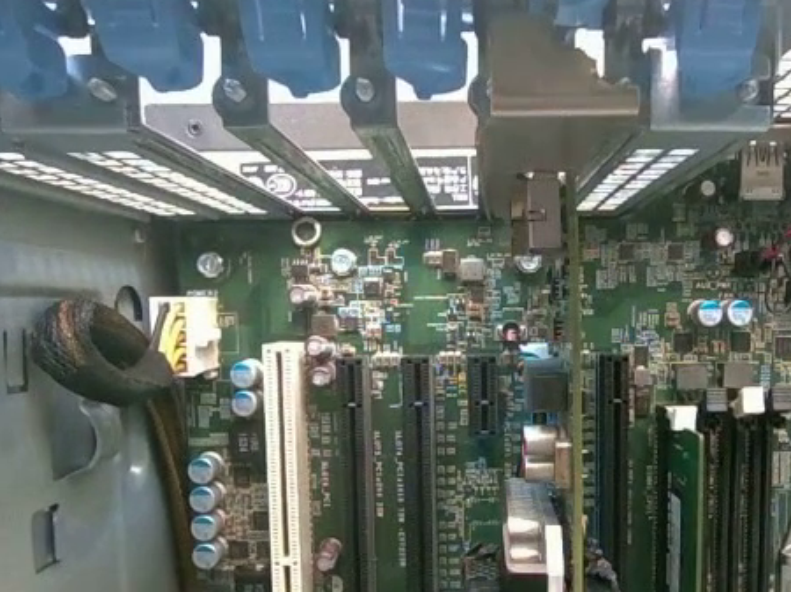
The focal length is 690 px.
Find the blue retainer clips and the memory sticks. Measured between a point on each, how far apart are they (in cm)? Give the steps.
Blue retainer clips: at (292, 23), depth ≈ 9.5 cm
Memory sticks: at (679, 498), depth ≈ 20.8 cm
Offset in the image plane ≈ 12.0 cm
Depth offset = 20.8 - 9.5 = 11.3 cm
Total distance = √(offset in the image plane² + depth offset²) = √(12.0² + 11.3²) = 16.5 cm
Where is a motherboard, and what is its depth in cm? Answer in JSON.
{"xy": [415, 287], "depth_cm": 22.0}
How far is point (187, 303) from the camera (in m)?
0.198
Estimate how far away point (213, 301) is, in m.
0.214
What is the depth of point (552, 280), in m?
0.220
